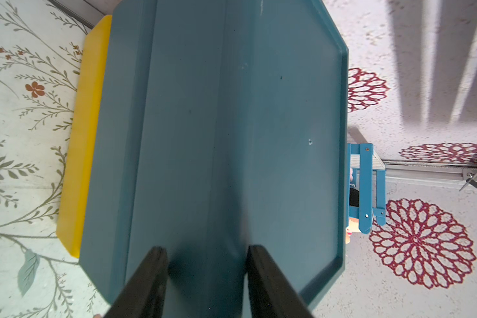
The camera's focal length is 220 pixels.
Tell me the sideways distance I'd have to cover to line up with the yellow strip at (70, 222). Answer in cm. left 11.9
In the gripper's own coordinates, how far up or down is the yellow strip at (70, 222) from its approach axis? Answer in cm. down 5.8
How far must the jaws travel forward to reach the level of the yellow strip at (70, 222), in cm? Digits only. 7.0
